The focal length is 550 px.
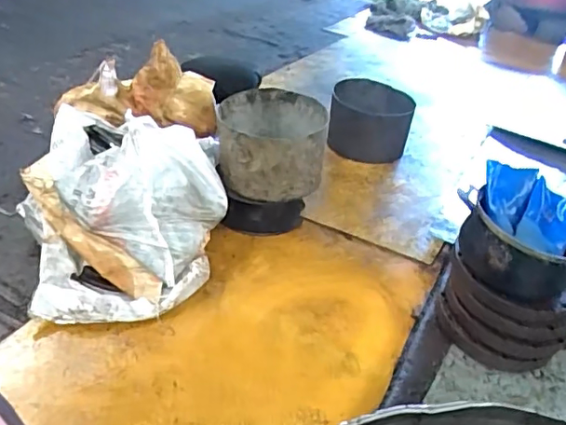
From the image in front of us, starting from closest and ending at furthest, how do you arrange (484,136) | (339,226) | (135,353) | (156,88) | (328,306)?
(135,353) < (328,306) < (156,88) < (339,226) < (484,136)

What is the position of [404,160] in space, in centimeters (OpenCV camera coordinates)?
(39.5, -16.8, 178.3)

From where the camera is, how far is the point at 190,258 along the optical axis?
1.220 m

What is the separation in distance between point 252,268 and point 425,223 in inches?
19.80

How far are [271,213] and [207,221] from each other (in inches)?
7.40

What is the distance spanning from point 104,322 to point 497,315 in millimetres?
770

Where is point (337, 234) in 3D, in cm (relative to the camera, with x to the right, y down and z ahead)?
(14.4, 5.8, 145.3)

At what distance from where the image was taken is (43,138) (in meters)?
1.640

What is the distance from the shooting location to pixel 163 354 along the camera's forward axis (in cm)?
107.4

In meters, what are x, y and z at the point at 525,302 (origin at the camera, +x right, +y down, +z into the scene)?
(0.443, 0.164, 1.002)

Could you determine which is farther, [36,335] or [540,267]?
[36,335]

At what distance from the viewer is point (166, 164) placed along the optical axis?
47.98 inches

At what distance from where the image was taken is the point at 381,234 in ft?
4.785

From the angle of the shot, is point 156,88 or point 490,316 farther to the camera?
point 156,88

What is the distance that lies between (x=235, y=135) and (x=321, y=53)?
1280 millimetres

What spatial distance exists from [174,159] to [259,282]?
34.3 cm

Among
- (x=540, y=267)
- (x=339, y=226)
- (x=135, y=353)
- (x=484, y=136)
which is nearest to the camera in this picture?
(x=540, y=267)

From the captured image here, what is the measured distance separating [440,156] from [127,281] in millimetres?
1132

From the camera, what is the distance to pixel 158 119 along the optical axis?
4.333 ft

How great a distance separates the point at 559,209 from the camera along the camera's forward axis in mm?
1069

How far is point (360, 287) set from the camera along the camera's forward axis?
1267 mm

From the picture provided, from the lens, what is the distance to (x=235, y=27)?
2.578 metres
